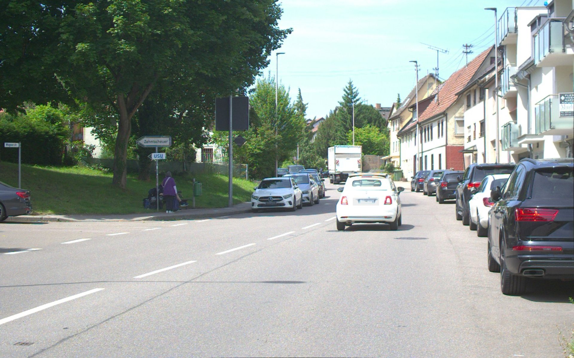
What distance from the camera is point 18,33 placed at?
41032 millimetres

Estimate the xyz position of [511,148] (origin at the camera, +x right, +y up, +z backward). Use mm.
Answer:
(12984, 1520, -58647)

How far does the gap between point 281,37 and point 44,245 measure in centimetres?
2944

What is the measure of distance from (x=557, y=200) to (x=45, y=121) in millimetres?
44158

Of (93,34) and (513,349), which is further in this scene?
(93,34)

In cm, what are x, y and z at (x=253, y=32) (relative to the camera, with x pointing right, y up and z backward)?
(-133, 596, -4307)

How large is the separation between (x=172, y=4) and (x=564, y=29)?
14.2 m

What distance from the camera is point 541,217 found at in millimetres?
11896

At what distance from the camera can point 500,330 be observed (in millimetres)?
9872

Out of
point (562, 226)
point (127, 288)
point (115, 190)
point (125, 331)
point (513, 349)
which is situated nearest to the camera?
point (513, 349)

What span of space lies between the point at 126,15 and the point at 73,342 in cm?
2793

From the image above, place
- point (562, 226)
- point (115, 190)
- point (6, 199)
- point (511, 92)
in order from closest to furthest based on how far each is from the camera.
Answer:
point (562, 226)
point (6, 199)
point (115, 190)
point (511, 92)

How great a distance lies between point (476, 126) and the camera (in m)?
72.9

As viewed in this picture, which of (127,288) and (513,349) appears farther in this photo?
(127,288)

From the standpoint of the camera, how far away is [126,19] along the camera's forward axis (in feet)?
117

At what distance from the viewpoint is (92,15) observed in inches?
1406

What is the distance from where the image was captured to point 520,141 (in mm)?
49349

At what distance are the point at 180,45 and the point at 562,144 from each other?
16976mm

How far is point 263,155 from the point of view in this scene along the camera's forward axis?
7216 centimetres

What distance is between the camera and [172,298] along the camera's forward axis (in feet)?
40.8

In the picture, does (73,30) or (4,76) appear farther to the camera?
(4,76)

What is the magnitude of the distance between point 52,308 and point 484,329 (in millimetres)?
4727

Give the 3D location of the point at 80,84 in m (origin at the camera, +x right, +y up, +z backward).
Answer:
(-8.36, 3.68, -41.79)
